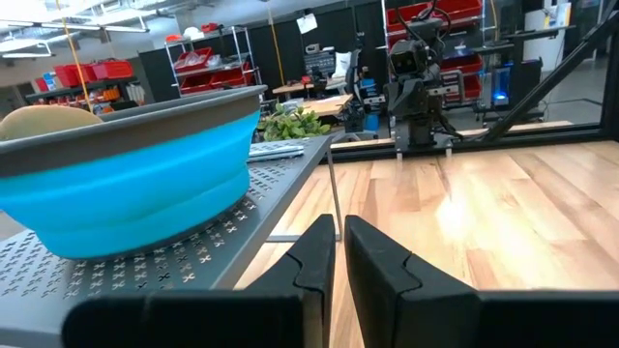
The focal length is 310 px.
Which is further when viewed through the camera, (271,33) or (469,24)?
(271,33)

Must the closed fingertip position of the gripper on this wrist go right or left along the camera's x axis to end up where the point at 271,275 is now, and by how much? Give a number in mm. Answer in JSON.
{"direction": "left", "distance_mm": 18}

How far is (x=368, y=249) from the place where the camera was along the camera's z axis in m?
0.078

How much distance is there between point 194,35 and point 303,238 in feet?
18.610

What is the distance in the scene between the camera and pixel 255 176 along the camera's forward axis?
1.007 feet

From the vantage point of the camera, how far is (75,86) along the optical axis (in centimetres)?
263.5

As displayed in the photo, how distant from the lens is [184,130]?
162 millimetres

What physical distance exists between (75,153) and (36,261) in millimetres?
131

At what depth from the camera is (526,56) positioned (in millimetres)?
3602

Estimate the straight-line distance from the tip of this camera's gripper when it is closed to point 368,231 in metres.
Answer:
0.021

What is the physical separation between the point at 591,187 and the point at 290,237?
469 millimetres

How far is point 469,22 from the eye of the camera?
3.797 meters

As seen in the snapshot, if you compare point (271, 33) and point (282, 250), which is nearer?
point (282, 250)

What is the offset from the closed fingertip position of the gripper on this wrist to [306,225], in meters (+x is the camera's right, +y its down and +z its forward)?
(-0.020, 0.061, 0.409)

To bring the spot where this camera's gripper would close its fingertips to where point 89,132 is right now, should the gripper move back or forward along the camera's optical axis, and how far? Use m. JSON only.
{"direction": "forward", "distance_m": 0.027}

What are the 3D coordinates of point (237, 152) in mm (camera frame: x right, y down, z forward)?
(-49, -16, 207)

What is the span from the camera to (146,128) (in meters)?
0.150

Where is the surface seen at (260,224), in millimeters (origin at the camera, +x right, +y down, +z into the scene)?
(-34, 32, 209)

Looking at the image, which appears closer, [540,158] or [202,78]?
[540,158]

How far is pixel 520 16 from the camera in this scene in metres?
3.547

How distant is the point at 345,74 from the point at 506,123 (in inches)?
124.47

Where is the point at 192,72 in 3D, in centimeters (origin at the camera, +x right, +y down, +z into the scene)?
(-190.9, -168.6, 499.6)

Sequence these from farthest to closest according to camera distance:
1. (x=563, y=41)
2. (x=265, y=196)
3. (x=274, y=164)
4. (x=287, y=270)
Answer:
(x=563, y=41) → (x=274, y=164) → (x=265, y=196) → (x=287, y=270)

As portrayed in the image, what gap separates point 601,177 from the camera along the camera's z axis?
49.6 centimetres

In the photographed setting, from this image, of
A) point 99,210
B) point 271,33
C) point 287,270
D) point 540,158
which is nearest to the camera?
point 287,270

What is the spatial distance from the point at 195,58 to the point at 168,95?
0.800 meters

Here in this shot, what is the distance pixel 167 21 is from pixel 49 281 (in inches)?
225.80
